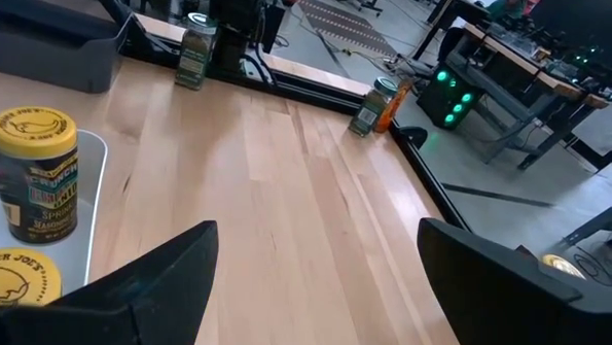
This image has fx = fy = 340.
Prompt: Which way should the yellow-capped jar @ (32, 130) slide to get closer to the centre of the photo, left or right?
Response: right

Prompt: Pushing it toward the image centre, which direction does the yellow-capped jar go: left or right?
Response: right

